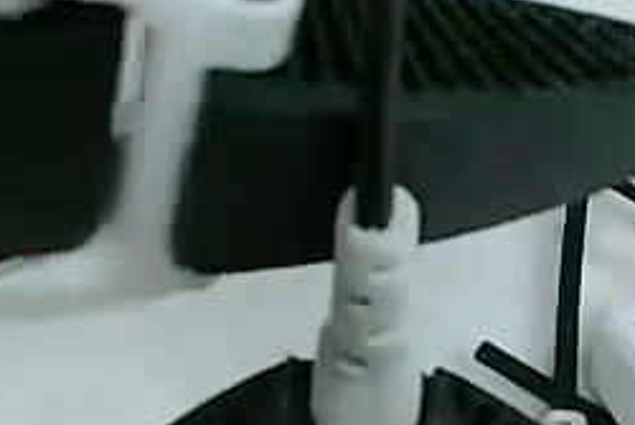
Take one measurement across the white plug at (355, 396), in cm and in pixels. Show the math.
True size ≈ 1.1 cm
Edge pixels: (310, 394), (419, 401)
Size in the image = sqrt((419 - 310)^2 + (401 - 394)^2) = 109 px
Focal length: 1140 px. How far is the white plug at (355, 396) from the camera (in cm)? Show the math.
Distance from the camera = focal length * true size / size in the image = 1140 * 1.1 / 109 = 11.5 cm
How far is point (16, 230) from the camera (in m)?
0.097
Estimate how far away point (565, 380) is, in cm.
25.8
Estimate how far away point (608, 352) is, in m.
0.252
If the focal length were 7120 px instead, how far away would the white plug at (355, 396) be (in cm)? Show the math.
Distance from the camera = focal length * true size / size in the image = 7120 * 1.1 / 109 = 71.9 cm
